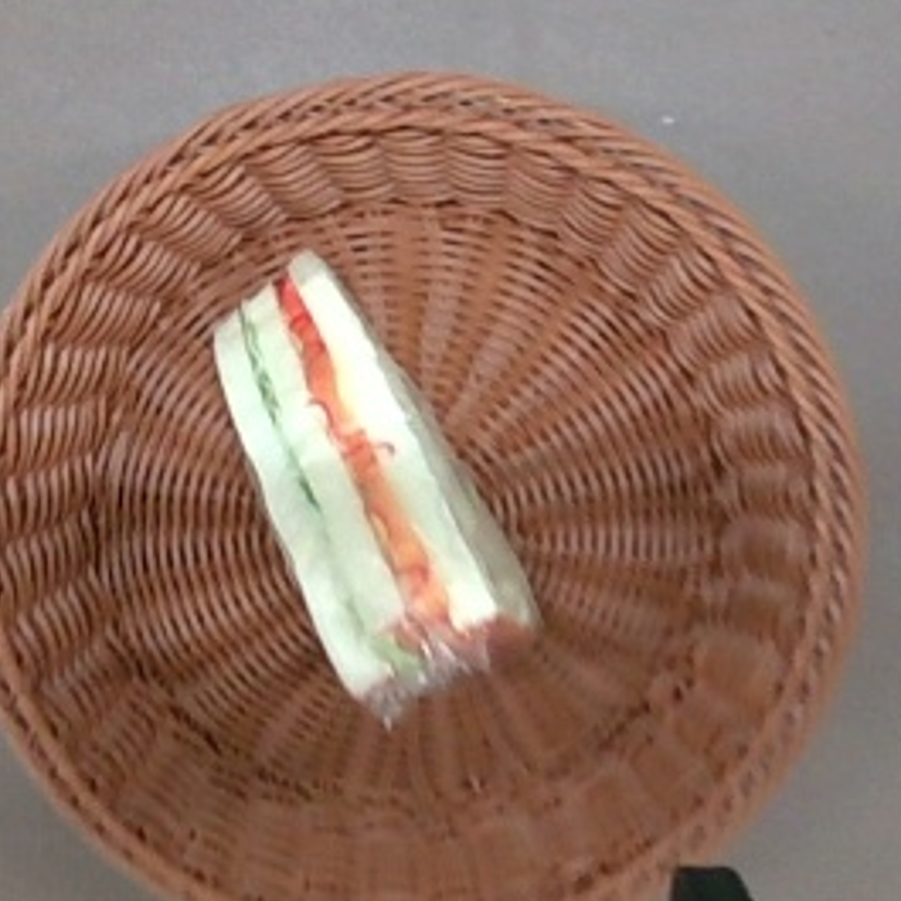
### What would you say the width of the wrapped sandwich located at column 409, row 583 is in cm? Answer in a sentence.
A grasp on the wrapped sandwich located at column 409, row 583 requires a jaw opening of about 5.5 centimeters.

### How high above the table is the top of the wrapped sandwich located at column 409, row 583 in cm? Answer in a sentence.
Measured up from the table, the highest point of the wrapped sandwich located at column 409, row 583 is at 13.1 centimeters.

